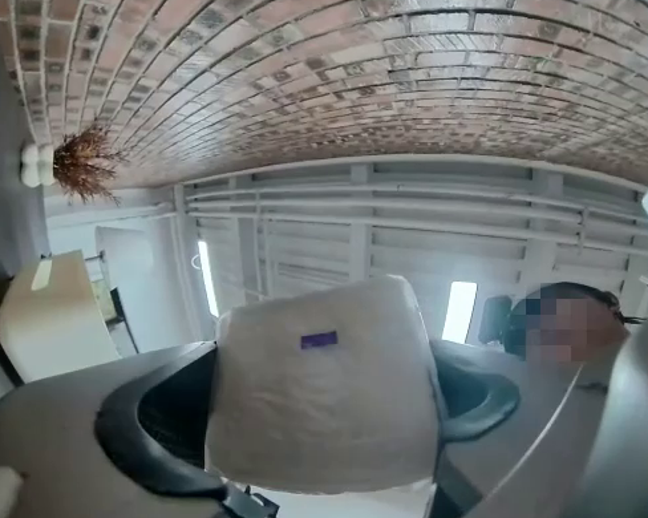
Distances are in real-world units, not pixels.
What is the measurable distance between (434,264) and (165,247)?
3.96 metres

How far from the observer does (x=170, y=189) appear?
265.4 cm

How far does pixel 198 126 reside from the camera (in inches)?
23.44

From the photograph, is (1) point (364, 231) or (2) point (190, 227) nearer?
(1) point (364, 231)

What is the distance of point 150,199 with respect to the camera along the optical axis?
2563mm

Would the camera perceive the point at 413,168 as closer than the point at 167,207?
Yes

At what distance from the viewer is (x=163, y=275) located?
2.93 m

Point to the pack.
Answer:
(320, 391)

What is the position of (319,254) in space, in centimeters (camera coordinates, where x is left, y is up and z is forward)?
(5.2, 5.2, 228.7)

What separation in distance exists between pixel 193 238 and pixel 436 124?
11.422ft

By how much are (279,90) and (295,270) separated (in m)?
2.16

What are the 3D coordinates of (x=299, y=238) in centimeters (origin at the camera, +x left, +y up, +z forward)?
(29.0, 24.2, 234.0)

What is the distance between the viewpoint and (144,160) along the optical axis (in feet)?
3.02

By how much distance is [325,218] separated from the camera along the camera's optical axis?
170.2cm

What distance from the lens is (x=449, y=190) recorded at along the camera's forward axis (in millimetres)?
1207

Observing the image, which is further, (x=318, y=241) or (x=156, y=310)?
(x=156, y=310)

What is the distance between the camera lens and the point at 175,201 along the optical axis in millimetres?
2554

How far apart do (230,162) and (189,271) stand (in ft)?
7.50
